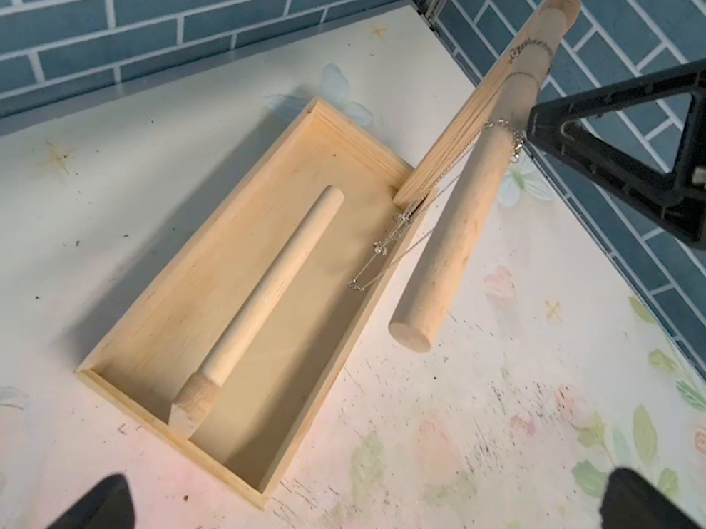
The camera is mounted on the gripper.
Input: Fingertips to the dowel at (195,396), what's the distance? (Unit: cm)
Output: 16.0
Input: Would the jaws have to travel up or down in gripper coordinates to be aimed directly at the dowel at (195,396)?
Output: down
